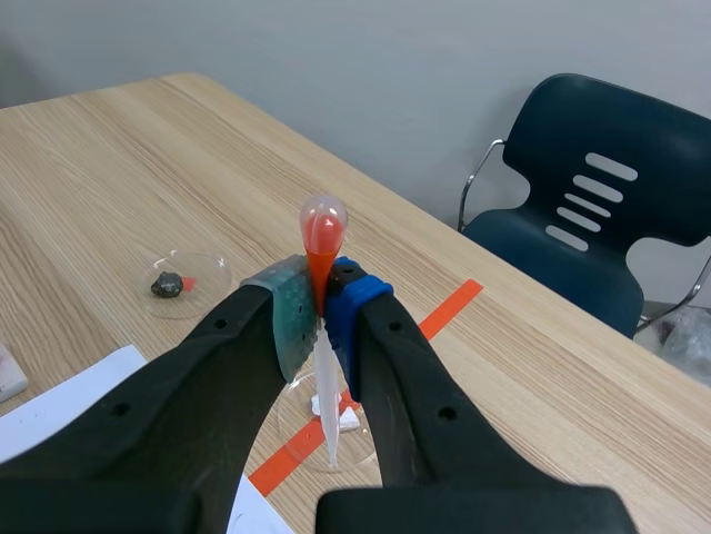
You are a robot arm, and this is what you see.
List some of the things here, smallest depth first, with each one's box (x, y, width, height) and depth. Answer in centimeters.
white paper sheet: [0, 345, 292, 189]; 32.2 cm
red tape strip: [249, 280, 233, 216]; 33.1 cm
white plastic object: [0, 344, 28, 58]; 33.9 cm
clear petri dish: [277, 369, 98, 103]; 34.6 cm
white plastic object: [339, 406, 21, 26]; 34.8 cm
black lump: [151, 271, 32, 27]; 42.4 cm
clear petri dish: [139, 250, 92, 69]; 45.0 cm
dark blue chair: [459, 75, 252, 262]; 91.4 cm

